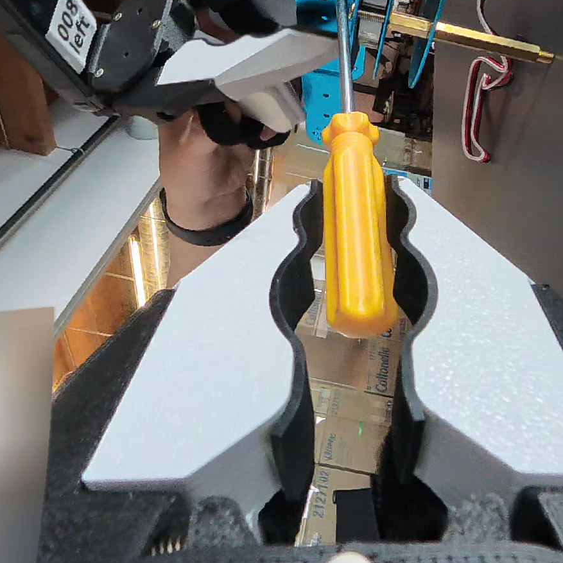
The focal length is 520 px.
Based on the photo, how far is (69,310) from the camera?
304.6cm

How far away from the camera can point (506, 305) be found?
0.086m

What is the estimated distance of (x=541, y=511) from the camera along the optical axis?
0.060 meters

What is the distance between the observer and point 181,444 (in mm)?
73

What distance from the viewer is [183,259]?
122.53 inches

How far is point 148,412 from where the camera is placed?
0.255ft

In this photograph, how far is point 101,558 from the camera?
0.063m

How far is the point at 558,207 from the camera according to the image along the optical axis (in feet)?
0.463

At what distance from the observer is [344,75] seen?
0.164 meters
